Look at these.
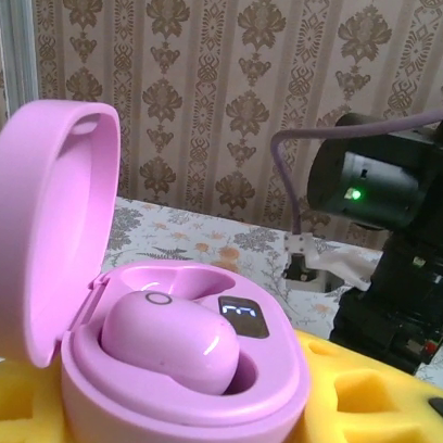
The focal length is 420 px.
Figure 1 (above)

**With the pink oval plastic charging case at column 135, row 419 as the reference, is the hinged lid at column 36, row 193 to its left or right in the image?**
left

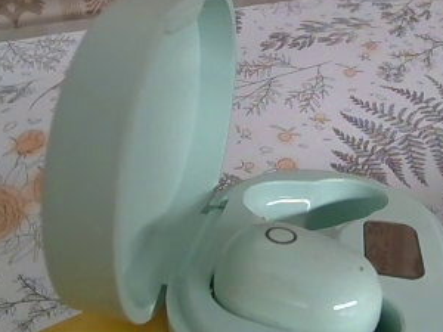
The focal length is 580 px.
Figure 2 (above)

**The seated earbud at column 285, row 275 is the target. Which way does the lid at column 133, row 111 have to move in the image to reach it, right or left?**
right

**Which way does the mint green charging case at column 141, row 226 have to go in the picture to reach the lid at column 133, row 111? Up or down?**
up

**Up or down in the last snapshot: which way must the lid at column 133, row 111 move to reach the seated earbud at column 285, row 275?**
down

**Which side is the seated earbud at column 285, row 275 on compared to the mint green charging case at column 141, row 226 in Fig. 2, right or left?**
right

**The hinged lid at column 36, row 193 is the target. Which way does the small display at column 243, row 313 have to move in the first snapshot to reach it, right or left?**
left

